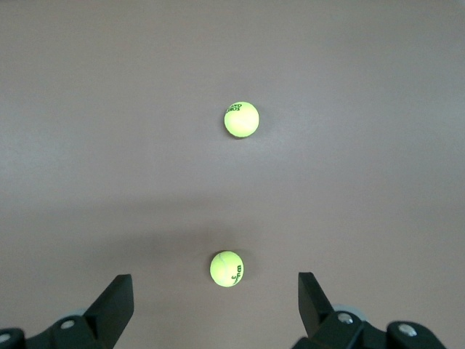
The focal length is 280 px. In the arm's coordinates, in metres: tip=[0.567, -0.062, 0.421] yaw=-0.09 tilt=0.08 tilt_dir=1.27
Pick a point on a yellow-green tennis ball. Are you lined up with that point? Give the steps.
Yellow-green tennis ball: at (241, 116)
Going straight down, the gripper lands at: (223, 197)
Offset right in the picture ~ 0.035 m
Offset up in the picture ~ 0.156 m
Picture right, in the arm's axes = (cos(yaw), sin(yaw)) = (cos(-0.09), sin(-0.09)) = (0.996, -0.090)
Picture up, in the arm's axes = (-sin(yaw), cos(yaw)) = (0.090, 0.996)
Move = offset right * picture right + offset up * picture up = 0.035 * (0.996, -0.090) + 0.156 * (0.090, 0.996) = (0.049, 0.152) m
Target = tip + move = (0.567, -0.062) + (0.049, 0.152) = (0.616, 0.090) m
Length of the move = sqrt(0.049**2 + 0.152**2) = 0.160 m
Lined up (within 0.02 m)? 0.160 >= 0.02, so no
